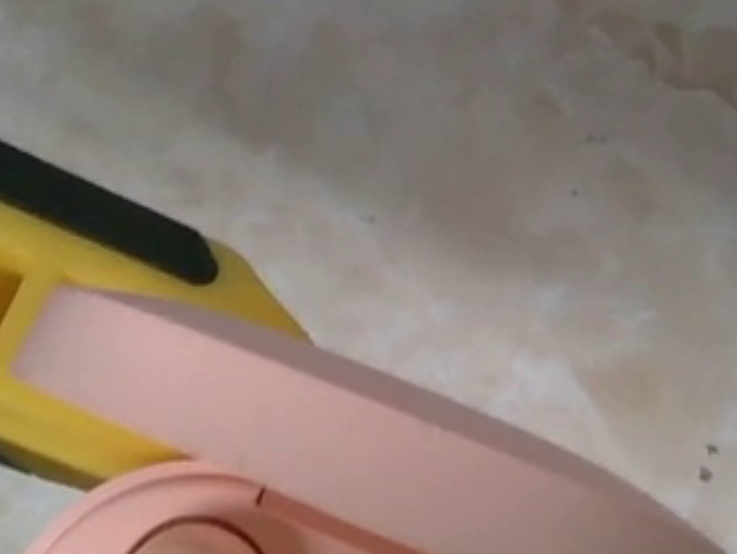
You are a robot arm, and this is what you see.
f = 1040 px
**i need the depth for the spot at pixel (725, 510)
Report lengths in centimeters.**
31.7

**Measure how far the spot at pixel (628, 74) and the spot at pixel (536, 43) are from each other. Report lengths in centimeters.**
3.4

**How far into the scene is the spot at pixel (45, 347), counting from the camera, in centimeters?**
7.9

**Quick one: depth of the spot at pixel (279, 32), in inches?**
15.2

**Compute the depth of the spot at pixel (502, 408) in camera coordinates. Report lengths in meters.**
0.341

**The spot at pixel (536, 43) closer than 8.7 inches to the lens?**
no

